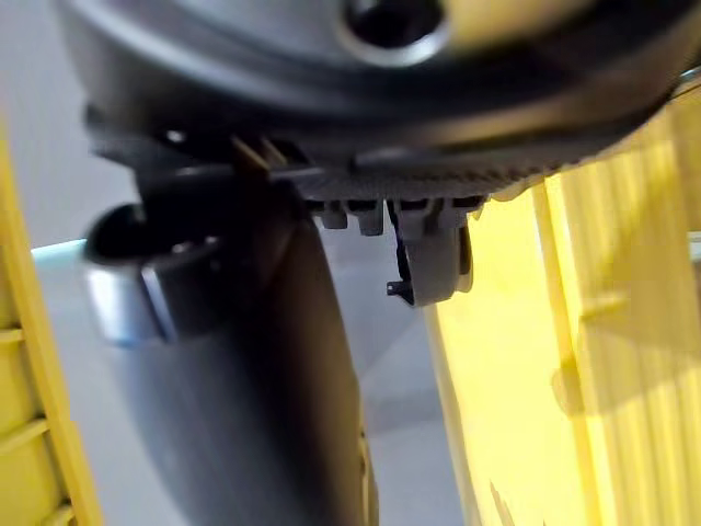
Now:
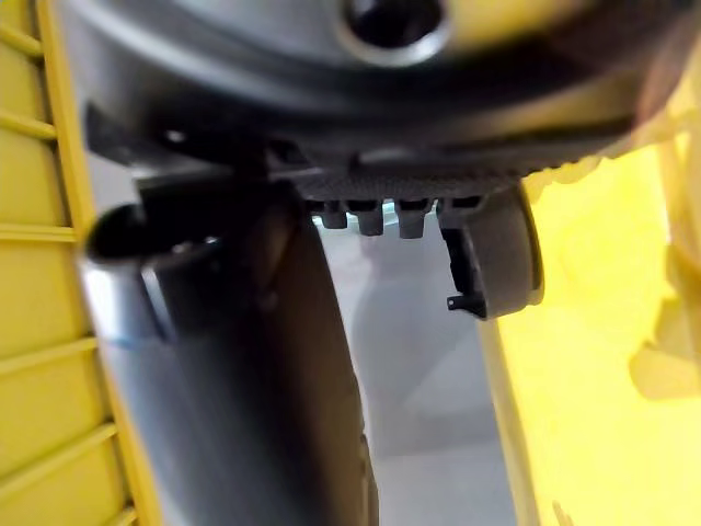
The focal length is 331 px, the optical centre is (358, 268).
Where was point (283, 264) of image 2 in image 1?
on the gripper
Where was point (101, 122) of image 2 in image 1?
on the gripper
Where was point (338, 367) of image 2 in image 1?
on the gripper
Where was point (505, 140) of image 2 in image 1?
on the gripper
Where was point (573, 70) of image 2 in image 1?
on the gripper
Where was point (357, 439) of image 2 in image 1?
on the gripper
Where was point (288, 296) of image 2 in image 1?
on the gripper
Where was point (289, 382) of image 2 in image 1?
on the gripper
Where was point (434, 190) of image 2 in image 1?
on the gripper
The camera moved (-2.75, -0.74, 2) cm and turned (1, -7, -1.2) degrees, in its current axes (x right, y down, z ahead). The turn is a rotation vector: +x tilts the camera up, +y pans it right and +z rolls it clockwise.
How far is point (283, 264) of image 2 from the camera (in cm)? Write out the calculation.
Same point in image 1: it moves with the camera, so can't triangulate
Depth by eye ≈ 6.0 cm
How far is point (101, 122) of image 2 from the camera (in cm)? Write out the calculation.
Same point in image 1: it moves with the camera, so can't triangulate
Depth by eye ≈ 5.3 cm
